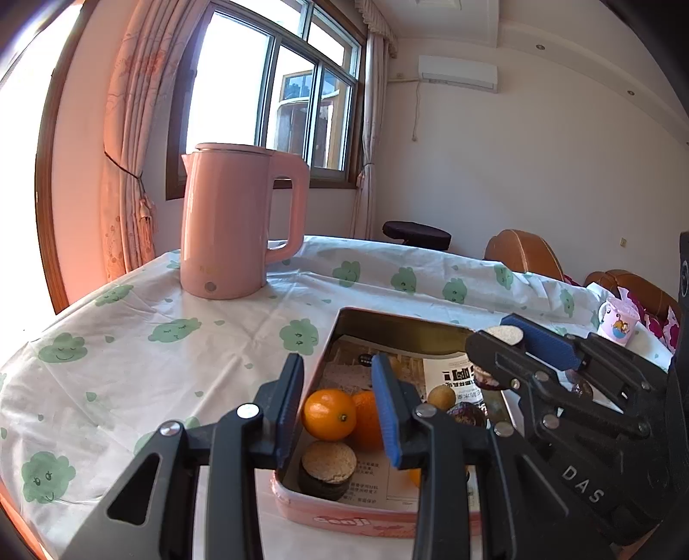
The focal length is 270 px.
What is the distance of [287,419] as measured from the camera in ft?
0.253

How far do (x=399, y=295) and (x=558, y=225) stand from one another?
253.1 cm

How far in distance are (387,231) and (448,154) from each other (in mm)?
1029

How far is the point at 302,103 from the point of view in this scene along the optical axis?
4.820 feet

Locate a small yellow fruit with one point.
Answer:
(440, 394)

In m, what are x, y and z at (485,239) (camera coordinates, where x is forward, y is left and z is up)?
(2.199, -1.426, 0.528)

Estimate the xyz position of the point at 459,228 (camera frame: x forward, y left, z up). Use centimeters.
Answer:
(228.1, -117.6, 63.2)

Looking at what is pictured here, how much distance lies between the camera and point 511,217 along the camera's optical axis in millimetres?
2010

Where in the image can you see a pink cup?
[618, 320]

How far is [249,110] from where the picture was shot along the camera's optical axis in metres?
1.120

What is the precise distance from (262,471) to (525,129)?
287.4cm

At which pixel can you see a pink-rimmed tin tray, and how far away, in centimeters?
(345, 514), 9.2 centimeters

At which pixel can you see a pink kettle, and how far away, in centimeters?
[235, 224], 32.3 centimeters

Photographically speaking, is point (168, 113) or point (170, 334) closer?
point (170, 334)

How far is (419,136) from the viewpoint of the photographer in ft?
7.004

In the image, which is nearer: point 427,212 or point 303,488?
point 303,488

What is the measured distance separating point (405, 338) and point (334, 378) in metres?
0.091

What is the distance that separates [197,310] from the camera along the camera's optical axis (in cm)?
30.9

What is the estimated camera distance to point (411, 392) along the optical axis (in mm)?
90

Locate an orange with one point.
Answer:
[330, 413]

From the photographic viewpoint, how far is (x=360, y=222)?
7.746ft

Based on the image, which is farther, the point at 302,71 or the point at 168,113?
the point at 302,71
